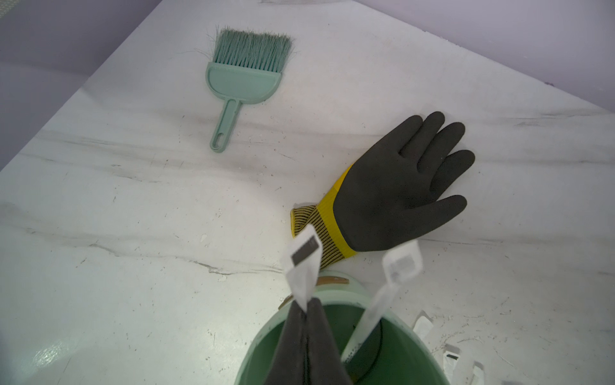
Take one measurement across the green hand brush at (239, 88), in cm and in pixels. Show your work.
Physical span ≈ 19.1 cm
Opposite edges: (220, 152), (256, 33)
Span in pixels = √((256 - 220)² + (152 - 33)²) = 124 px
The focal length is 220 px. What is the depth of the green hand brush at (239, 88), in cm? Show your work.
Depth = focal length × physical span / span in pixels = 220 × 19.1 / 124 = 33.9 cm
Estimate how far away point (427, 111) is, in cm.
29.4
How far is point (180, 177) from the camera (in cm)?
30.5
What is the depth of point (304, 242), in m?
0.091
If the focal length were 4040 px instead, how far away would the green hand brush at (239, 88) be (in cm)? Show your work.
Depth = focal length × physical span / span in pixels = 4040 × 19.1 / 124 = 622.3 cm
